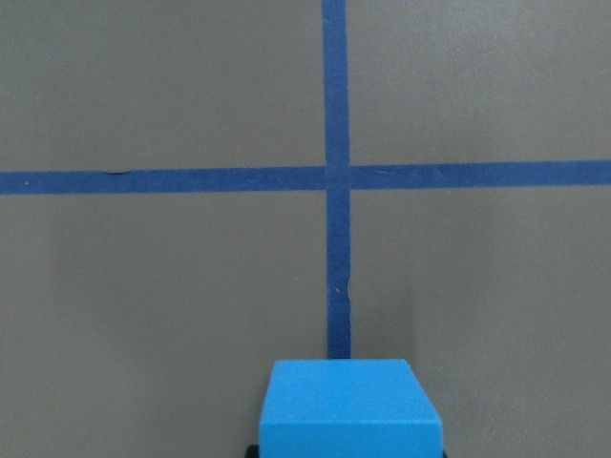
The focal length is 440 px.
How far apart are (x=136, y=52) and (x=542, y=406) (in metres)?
0.225

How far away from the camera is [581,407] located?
6.95 inches

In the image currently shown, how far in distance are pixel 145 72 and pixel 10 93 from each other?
63 millimetres

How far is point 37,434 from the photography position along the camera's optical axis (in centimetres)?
19.5

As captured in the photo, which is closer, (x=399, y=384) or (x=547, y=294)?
(x=399, y=384)

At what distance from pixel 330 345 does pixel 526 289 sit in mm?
83

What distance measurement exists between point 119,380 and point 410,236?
0.139m

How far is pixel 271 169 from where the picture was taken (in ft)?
0.609

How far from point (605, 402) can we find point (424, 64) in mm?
155

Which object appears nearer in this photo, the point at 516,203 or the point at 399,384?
the point at 399,384

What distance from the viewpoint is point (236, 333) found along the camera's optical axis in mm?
187

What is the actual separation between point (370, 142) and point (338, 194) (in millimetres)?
25

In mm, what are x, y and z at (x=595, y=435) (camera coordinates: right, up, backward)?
(117, -84, -176)

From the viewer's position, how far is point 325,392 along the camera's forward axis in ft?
0.439

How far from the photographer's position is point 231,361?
0.188m

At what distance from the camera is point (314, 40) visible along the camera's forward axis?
184mm

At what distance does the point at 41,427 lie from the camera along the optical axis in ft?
0.638

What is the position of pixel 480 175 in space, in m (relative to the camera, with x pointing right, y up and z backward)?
(0.071, 0.021, -0.179)

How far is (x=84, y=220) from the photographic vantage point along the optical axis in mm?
192

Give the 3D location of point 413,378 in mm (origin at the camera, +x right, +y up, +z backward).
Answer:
(35, -49, -143)
